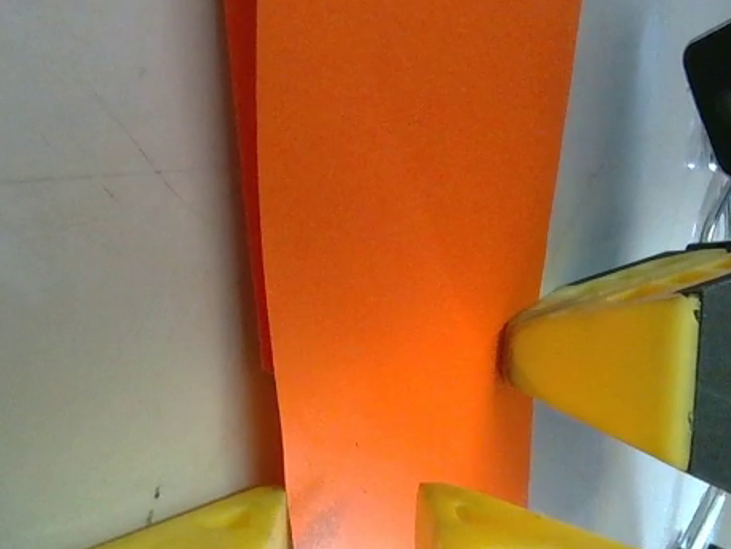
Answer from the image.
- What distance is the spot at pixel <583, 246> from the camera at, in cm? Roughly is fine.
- roughly 18 cm
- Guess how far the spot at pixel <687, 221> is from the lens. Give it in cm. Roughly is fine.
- roughly 28 cm
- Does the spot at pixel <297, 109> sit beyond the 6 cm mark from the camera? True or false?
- true
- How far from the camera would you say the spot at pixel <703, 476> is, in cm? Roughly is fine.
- roughly 12 cm
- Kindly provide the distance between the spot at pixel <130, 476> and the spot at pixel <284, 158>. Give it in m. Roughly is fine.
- roughly 0.04 m
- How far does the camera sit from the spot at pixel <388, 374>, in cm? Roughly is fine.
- roughly 11 cm
